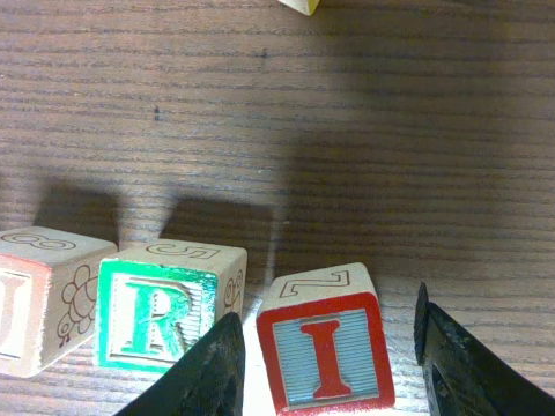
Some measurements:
In the wrist camera view, aligning the jaws with the green-lettered cube at pixel (170,287) takes a move of 3.6cm to the left and 1.6cm up.
